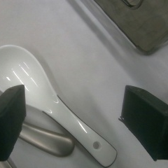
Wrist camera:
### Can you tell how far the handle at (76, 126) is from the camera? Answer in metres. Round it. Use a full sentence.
In this image, the depth of the handle at (76, 126) is roughly 0.12 metres.

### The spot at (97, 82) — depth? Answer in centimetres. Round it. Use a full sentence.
Relative to the camera, the spot at (97, 82) sits at a depth of 15 centimetres.

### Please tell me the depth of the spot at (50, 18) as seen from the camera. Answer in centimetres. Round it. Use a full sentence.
Measured from the camera, the spot at (50, 18) is 17 centimetres away.

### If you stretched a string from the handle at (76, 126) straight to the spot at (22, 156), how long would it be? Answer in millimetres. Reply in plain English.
Straight-line distance, the handle at (76, 126) to the spot at (22, 156): 54 millimetres.

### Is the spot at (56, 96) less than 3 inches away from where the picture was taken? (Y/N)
N

